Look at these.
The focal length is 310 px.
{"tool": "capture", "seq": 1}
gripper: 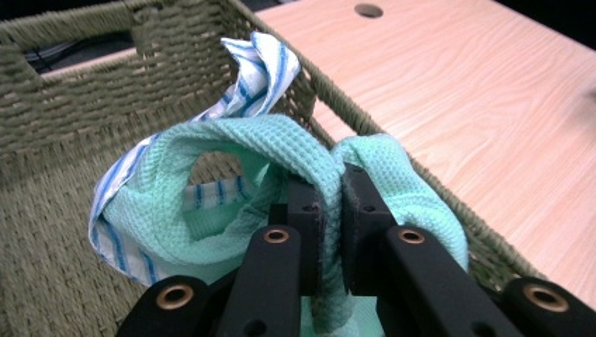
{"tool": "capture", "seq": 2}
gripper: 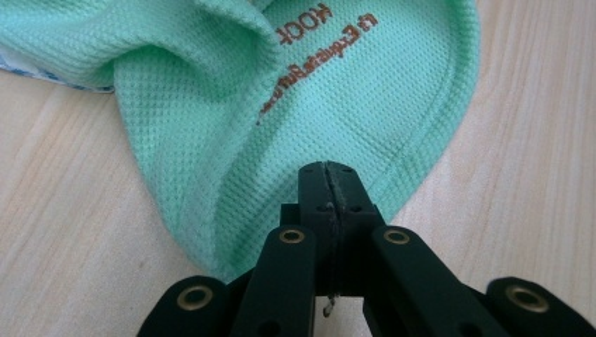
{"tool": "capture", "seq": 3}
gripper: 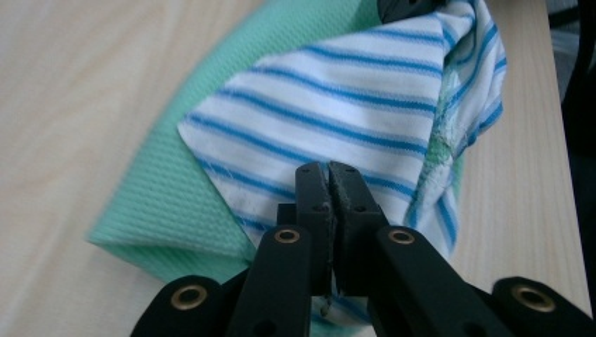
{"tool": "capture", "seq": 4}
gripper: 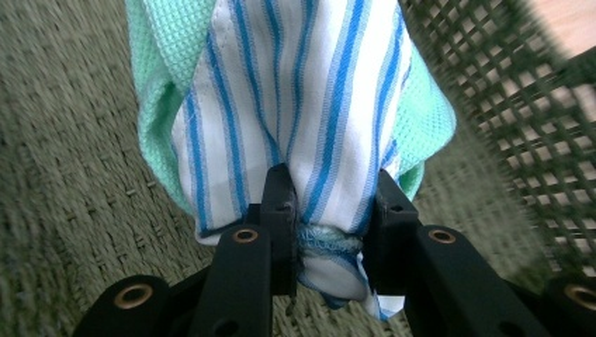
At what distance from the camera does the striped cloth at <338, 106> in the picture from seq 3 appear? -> Roughly 4.3 in.
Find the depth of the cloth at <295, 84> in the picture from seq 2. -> Around 4.2 in.
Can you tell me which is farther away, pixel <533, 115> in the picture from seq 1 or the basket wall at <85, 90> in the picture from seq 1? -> That would be pixel <533, 115> in the picture from seq 1.
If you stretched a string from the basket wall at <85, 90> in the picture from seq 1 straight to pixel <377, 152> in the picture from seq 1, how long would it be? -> Just about 11.3 in.
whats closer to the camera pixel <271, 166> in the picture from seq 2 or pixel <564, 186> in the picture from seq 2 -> Looks like pixel <271, 166> in the picture from seq 2.
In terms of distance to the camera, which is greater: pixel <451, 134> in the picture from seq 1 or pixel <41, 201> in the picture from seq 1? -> It would be pixel <451, 134> in the picture from seq 1.
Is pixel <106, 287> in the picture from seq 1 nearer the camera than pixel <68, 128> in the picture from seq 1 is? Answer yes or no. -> yes
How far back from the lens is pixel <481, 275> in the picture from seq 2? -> Estimated at 4.5 in.
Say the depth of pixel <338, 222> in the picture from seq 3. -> Somewhere near 3.1 in.
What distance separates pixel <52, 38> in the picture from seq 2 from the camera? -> It's roughly 3.5 in from the lens.
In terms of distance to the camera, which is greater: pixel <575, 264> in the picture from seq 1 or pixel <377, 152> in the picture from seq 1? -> Pixel <575, 264> in the picture from seq 1 sits farther back.
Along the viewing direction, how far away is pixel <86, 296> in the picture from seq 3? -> 4.6 in.
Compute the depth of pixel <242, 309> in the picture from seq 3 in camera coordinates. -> That's 2.0 in.
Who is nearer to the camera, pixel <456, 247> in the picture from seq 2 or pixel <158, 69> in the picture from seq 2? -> That would be pixel <158, 69> in the picture from seq 2.
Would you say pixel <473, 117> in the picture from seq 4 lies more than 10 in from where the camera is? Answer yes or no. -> no
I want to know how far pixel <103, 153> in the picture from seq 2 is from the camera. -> Maybe 4.4 in.
